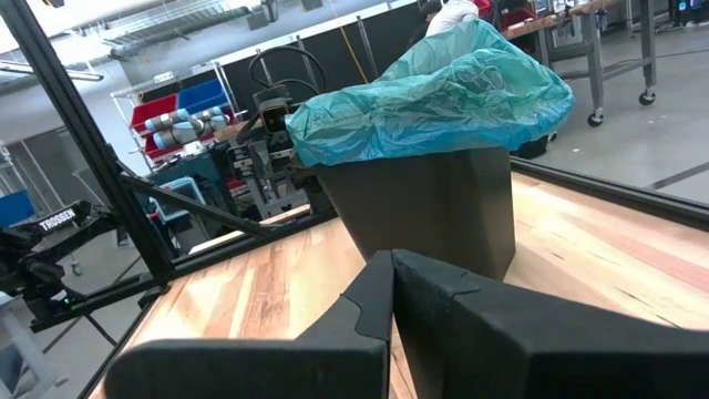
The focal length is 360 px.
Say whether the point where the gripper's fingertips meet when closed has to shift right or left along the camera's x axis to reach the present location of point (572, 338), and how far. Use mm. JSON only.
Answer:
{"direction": "right", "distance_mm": 16}

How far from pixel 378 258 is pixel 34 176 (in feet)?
18.39

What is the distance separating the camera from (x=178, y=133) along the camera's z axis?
102.67 inches

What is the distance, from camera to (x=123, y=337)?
58.6 centimetres

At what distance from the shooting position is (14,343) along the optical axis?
1.13m

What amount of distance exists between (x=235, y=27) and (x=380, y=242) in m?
5.21

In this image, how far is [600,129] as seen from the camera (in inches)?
121.90

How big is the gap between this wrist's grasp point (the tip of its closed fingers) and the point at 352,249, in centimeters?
50.0

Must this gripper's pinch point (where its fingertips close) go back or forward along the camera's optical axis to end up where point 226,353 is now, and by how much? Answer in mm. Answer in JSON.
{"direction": "back", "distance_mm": 73}

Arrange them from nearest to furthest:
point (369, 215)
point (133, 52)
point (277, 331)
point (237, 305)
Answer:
point (369, 215)
point (277, 331)
point (237, 305)
point (133, 52)

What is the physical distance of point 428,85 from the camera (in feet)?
0.90

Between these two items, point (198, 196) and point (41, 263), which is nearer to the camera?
point (41, 263)

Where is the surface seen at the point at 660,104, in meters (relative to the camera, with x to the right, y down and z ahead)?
(2.722, -0.877, 3.158)

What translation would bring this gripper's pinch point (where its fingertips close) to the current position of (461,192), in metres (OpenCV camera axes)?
(0.083, -0.028, 0.207)

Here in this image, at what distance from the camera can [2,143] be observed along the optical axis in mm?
4052

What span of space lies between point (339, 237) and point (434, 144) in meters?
0.41

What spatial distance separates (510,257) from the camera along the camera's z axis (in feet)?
1.37

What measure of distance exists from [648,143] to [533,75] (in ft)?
9.79

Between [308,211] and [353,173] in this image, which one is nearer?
[353,173]

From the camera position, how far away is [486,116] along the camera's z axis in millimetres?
272

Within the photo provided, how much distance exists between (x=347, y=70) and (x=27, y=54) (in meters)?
4.30

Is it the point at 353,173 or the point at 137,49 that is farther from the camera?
the point at 137,49

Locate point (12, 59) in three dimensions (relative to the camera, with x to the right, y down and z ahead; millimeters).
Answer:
(-3795, -1590, 3931)

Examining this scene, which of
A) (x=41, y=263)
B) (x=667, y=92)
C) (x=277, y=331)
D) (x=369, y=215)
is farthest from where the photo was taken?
(x=667, y=92)

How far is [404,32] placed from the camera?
4741 mm

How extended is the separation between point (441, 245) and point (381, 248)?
69 millimetres

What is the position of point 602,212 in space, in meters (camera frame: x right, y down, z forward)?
(0.319, 0.012, 0.459)
